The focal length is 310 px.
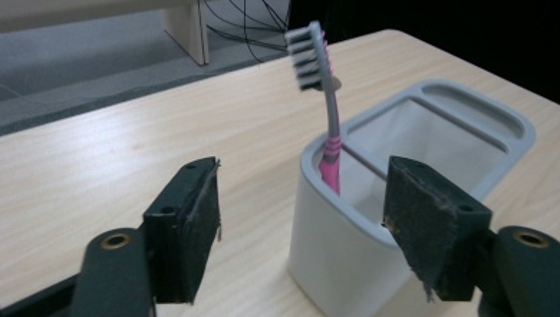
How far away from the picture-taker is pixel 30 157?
0.972ft

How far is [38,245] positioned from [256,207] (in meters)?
0.17

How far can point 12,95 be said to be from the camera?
1380 mm

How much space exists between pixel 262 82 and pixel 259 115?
0.07 meters

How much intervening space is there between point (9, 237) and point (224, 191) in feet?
0.55

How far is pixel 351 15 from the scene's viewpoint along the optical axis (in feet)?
4.13

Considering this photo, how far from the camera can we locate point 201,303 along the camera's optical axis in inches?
8.35

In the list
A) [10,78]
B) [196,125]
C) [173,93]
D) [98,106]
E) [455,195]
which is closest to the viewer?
[455,195]

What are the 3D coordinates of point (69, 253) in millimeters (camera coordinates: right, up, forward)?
(-157, -71, 230)

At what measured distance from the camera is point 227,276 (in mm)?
227

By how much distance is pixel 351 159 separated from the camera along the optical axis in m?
0.17

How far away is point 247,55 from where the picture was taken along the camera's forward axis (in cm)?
178.5

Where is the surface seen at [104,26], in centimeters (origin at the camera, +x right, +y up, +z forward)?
(-111.7, 83.9, 195.5)

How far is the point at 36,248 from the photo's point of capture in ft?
0.76

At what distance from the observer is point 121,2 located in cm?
127.4

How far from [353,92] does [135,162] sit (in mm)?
286

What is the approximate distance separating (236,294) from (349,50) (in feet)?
1.41

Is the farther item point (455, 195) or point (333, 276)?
point (333, 276)

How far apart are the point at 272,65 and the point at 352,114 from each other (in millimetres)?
149

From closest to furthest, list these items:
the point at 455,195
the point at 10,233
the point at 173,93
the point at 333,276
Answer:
the point at 455,195
the point at 333,276
the point at 10,233
the point at 173,93

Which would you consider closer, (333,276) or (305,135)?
(333,276)

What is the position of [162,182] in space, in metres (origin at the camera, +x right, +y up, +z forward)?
(-0.107, -0.022, 0.285)

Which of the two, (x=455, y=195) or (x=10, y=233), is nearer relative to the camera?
(x=455, y=195)
